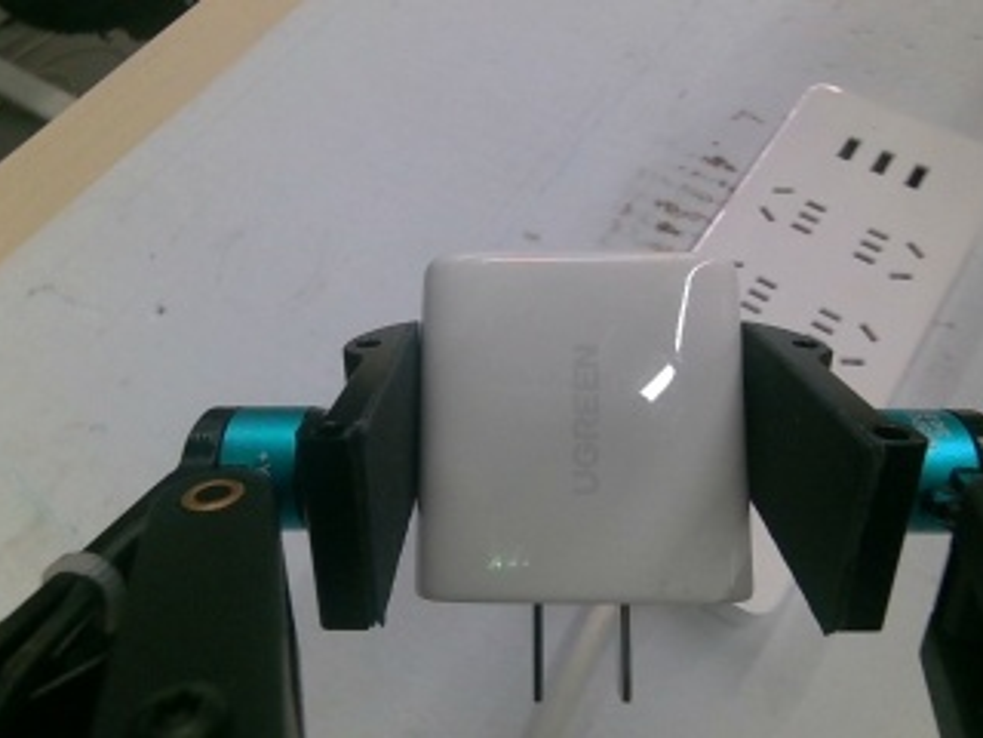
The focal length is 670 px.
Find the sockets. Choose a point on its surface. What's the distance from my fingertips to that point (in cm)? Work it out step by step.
Where the fingertips would meet: at (576, 413), depth ≈ 11.4 cm
Sockets: at (852, 244), depth ≈ 25.1 cm
Forward = object depth − fingertip depth = 25.1 − 11.4 = 13.7 cm
Right of the fingertips ≈ 11.6 cm
Down from the fingertips ≈ -5.5 cm
Total distance = √(forward² + right² + down²) = √(13.7² + 11.6² + (-5.5)²) = 18.8 cm
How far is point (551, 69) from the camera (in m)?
0.346
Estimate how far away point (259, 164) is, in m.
0.337
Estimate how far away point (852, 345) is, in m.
0.234
